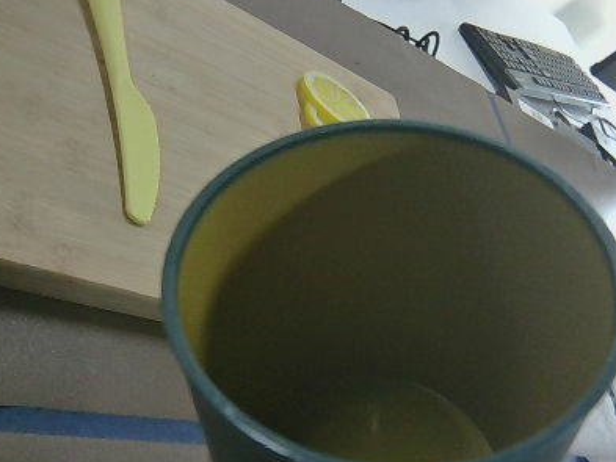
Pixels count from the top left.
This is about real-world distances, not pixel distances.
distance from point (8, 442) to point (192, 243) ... 16 centimetres
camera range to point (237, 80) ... 43 centimetres
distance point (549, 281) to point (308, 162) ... 5 centimetres
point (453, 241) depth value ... 15 centimetres
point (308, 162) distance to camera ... 14 centimetres
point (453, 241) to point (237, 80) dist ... 30 centimetres
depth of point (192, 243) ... 13 centimetres
